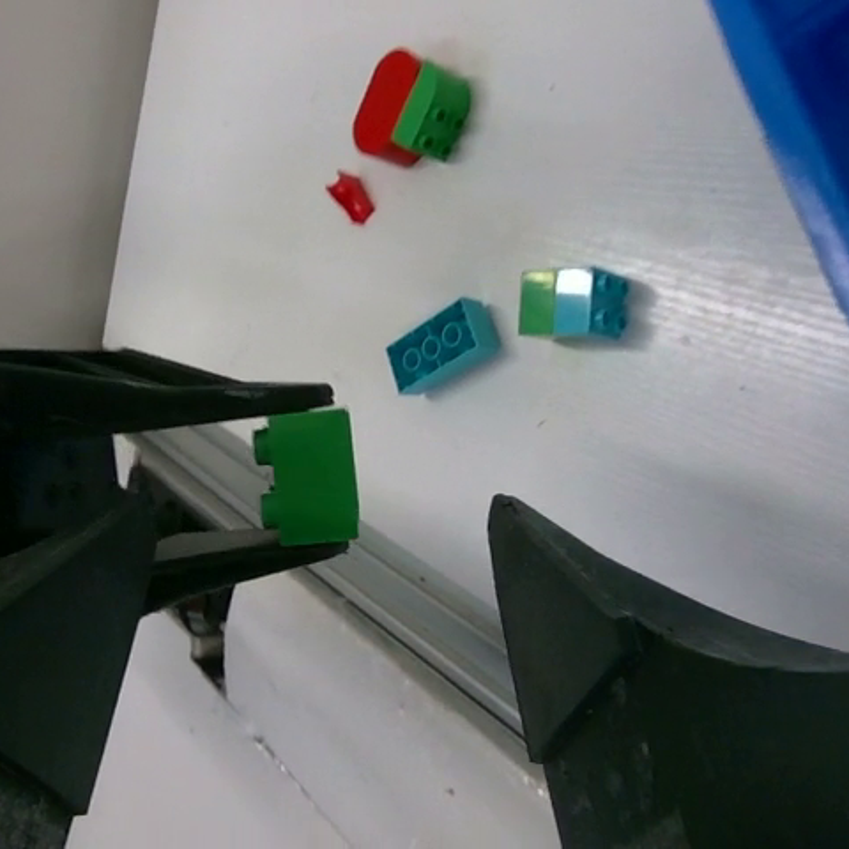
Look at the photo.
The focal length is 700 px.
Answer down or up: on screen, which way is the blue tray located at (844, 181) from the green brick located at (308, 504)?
up
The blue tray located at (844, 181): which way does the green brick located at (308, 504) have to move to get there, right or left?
right
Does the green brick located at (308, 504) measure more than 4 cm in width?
No.
